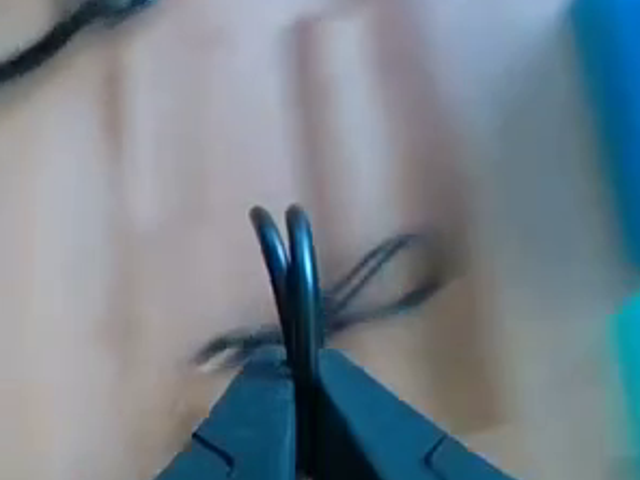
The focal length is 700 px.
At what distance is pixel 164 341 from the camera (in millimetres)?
340

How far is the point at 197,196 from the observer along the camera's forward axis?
0.361m

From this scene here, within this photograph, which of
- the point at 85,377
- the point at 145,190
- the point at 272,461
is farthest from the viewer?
the point at 145,190

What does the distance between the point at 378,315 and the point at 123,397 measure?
131 millimetres

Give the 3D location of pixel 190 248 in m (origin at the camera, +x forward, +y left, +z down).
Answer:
(0.354, 0.067, 0.005)

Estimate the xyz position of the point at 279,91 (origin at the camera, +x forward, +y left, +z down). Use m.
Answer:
(0.383, 0.024, -0.081)

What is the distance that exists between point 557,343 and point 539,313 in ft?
0.055

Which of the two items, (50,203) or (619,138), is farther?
(619,138)

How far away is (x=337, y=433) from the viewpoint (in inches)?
3.12

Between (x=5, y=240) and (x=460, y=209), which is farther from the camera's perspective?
(x=460, y=209)

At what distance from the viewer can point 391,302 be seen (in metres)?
0.358

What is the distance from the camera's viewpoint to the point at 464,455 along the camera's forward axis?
72 millimetres

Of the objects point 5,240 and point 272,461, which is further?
point 5,240

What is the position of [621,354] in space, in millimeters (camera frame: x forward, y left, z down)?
(360, -146, 56)

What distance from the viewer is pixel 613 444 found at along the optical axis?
351 millimetres

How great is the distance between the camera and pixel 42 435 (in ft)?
1.053

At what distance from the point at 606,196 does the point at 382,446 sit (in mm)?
348

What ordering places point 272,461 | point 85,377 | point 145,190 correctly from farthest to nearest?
1. point 145,190
2. point 85,377
3. point 272,461

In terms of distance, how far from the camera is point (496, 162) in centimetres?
38.5

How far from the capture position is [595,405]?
0.356 meters

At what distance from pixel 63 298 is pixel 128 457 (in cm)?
8.5
